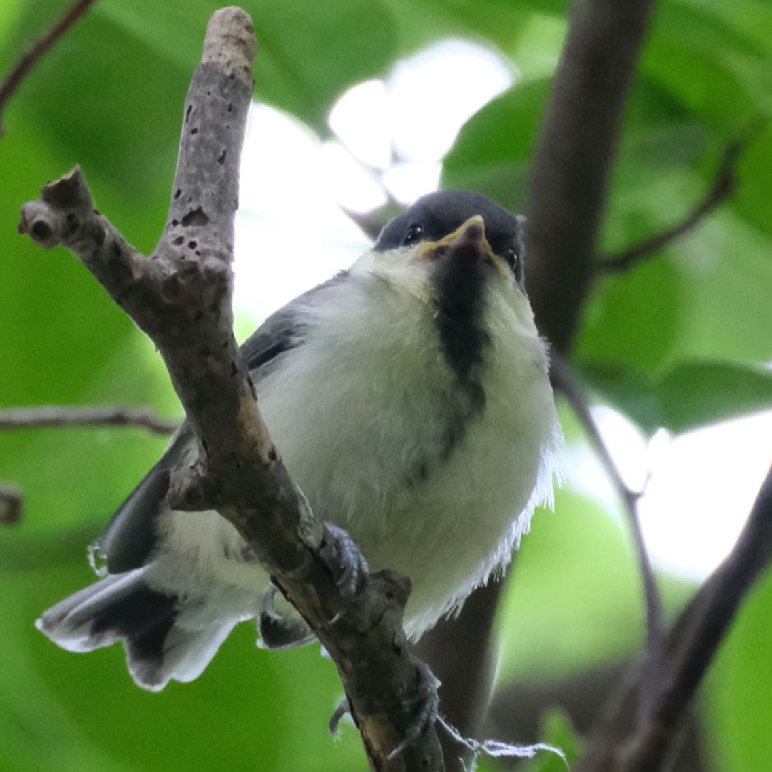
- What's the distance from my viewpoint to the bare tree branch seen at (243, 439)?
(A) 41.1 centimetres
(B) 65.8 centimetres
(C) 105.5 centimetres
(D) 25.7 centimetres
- (D)
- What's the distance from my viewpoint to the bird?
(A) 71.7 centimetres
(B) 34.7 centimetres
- (B)
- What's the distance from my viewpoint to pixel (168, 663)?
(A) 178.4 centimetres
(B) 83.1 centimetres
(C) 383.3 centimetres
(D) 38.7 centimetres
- (D)
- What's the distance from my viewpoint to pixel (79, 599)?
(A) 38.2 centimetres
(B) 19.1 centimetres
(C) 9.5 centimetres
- (A)
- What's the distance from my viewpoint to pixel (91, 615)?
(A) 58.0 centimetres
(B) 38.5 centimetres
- (B)
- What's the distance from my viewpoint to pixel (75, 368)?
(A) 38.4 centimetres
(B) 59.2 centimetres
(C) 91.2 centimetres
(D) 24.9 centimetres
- (A)
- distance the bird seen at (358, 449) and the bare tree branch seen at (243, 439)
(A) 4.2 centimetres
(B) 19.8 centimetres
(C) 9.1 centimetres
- (C)
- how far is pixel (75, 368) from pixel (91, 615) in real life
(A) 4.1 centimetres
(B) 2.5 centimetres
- (A)
